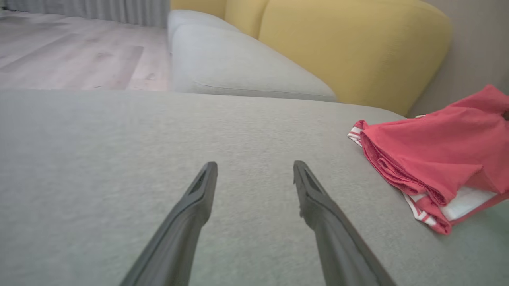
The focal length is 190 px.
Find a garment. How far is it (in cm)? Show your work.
Position in the image: (437, 154)
Edges: (428, 114), (457, 222)
Size in pixels = sqrt((457 - 428)^2 + (222 - 114)^2) = 112 px
Physical size ≈ 14.1 cm
Distance from the camera = focal length * physical size / size in pixels = 190 * 14.1 / 112 = 23.9 cm
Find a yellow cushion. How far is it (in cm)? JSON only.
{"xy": [370, 44], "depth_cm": 64.0}
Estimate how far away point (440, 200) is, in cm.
21.2
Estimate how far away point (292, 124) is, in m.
0.315
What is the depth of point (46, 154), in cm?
17.4
